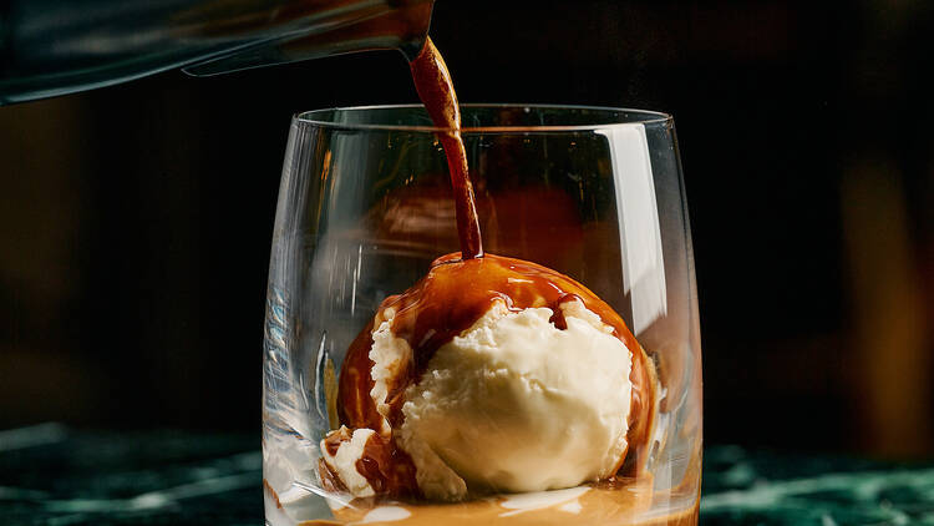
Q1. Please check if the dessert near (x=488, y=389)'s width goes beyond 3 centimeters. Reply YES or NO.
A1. YES

